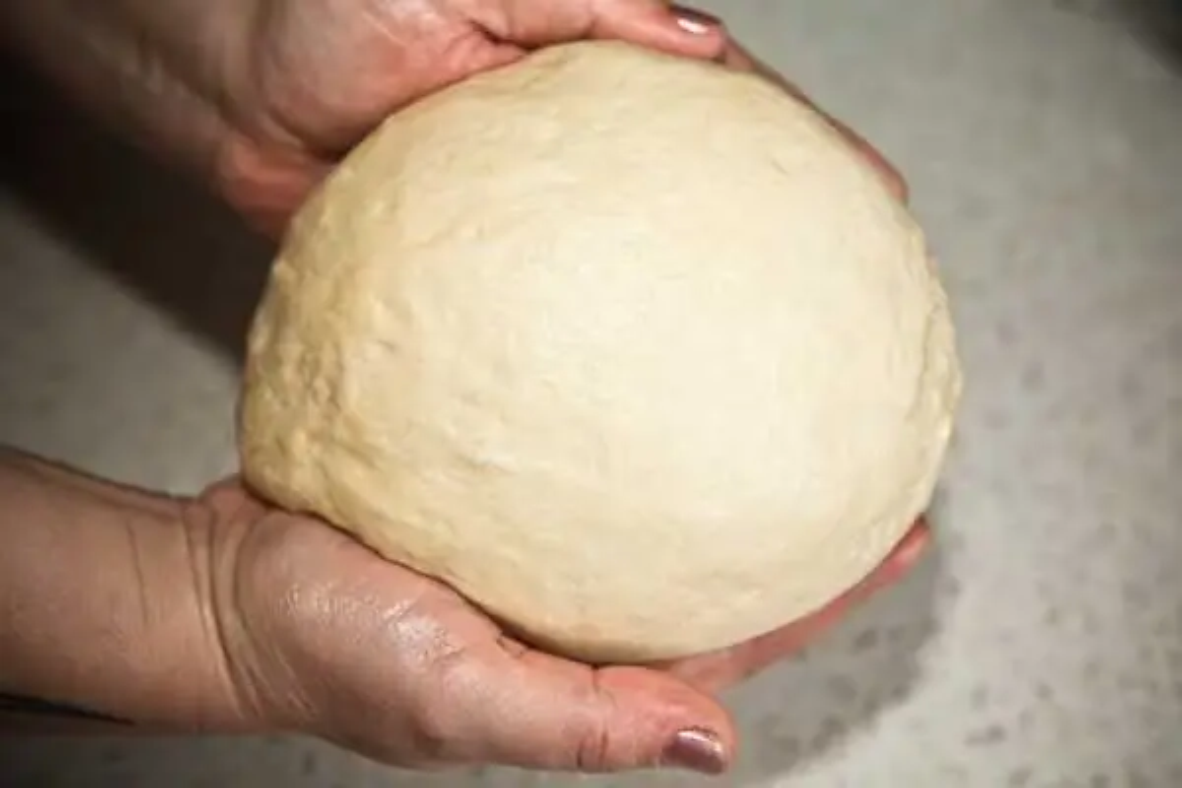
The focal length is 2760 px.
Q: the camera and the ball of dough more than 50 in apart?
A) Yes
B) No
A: B
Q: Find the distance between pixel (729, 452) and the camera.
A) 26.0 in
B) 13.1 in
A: A
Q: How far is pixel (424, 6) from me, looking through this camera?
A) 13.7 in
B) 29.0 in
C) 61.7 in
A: B
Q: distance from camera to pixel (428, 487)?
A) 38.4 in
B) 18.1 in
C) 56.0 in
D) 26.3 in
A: D
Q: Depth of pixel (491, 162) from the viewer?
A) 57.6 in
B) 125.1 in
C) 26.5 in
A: C
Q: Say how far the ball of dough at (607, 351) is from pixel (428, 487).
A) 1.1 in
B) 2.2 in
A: B
